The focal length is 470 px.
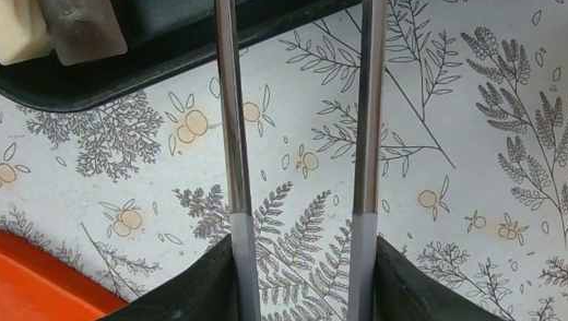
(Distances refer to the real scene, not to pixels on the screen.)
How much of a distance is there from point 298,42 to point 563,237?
0.151 meters

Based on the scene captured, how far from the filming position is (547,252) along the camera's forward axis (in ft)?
0.705

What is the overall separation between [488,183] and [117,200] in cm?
17.1

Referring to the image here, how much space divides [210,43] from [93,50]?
0.150ft

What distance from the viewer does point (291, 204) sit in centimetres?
21.8

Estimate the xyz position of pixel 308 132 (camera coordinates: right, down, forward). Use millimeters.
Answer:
(11, -12, 205)

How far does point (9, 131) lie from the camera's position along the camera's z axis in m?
0.217

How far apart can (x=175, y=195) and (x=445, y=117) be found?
0.125m

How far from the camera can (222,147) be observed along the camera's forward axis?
0.211 m

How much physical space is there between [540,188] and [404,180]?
2.38 inches

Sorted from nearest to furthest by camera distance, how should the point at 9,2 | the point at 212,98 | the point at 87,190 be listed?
1. the point at 9,2
2. the point at 212,98
3. the point at 87,190

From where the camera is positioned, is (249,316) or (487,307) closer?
(249,316)

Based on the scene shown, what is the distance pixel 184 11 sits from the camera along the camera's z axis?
191 mm

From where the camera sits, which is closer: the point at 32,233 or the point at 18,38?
the point at 18,38

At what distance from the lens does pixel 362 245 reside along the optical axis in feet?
0.398

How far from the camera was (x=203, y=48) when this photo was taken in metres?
0.173

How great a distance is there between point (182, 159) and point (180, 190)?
0.015 m

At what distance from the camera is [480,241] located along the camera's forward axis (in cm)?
21.6

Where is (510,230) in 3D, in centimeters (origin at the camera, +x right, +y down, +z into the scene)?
(10.5, 3.3, 21.3)

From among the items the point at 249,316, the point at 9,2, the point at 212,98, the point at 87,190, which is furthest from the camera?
the point at 87,190

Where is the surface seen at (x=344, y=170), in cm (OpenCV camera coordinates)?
(2.7, 0.5, 21.0)

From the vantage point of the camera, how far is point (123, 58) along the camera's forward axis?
0.616 feet

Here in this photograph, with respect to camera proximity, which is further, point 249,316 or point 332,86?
point 332,86
